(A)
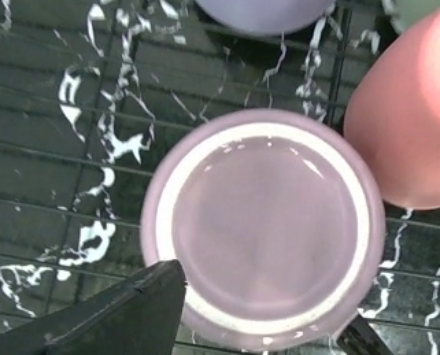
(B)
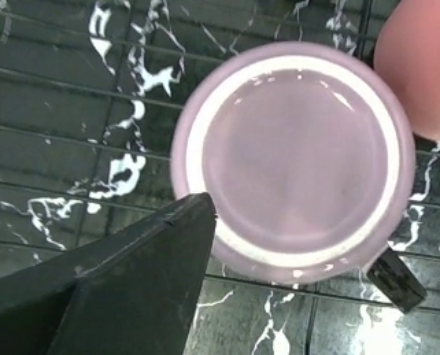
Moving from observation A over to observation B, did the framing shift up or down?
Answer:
down
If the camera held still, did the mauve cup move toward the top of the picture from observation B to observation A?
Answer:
no
